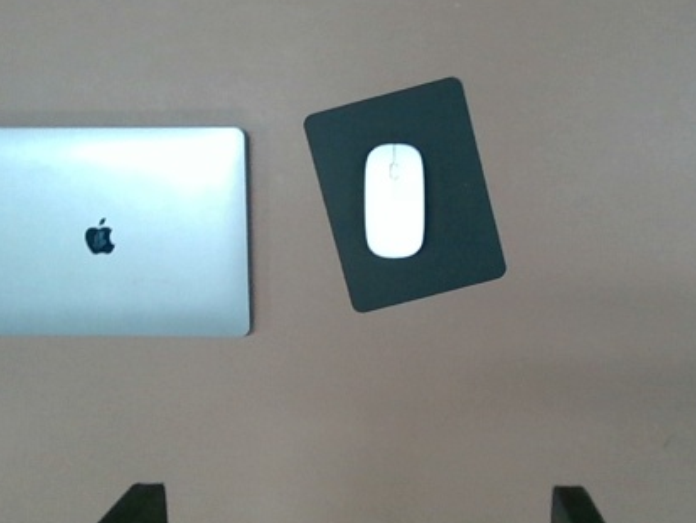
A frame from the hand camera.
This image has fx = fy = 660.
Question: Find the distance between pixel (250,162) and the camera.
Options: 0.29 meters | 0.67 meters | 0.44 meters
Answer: 0.67 meters

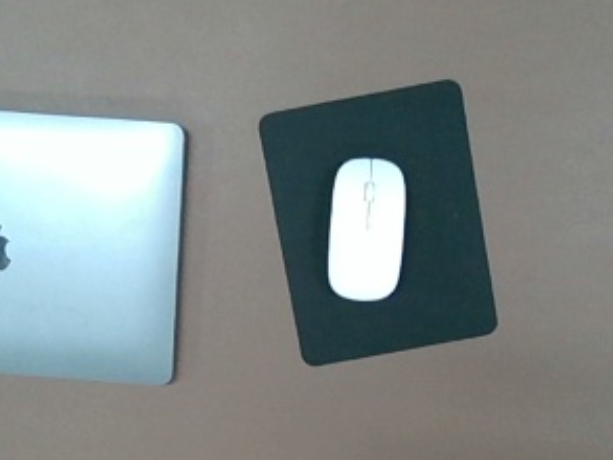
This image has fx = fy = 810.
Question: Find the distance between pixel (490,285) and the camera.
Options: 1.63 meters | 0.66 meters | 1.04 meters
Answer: 0.66 meters

